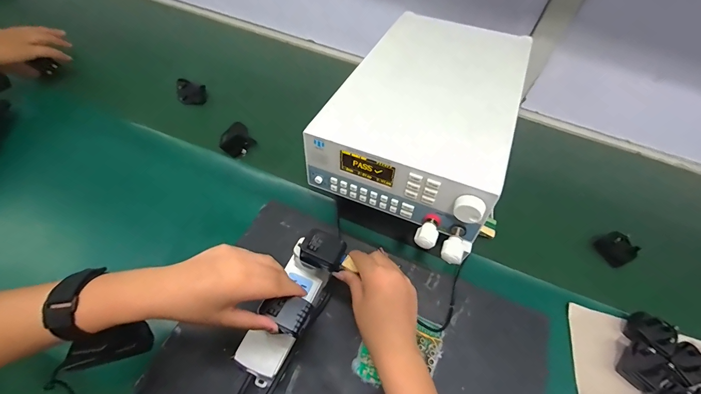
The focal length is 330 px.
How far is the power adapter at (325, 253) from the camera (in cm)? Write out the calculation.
Endpoints: (301, 243), (343, 259)
True span ≈ 5.5 cm
Span in pixels = sqrt((343 - 301)^2 + (259 - 243)^2) = 45 px
Distance = focal length * true span / span in pixels = 330 * 5.5 / 45 = 40.3 cm
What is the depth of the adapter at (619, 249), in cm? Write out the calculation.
Endpoints: (601, 234), (628, 263)
True span ≈ 6.2 cm
Span in pixels = sqrt((628 - 601)^2 + (263 - 234)^2) = 40 px
Distance = focal length * true span / span in pixels = 330 * 6.2 / 40 = 51.1 cm
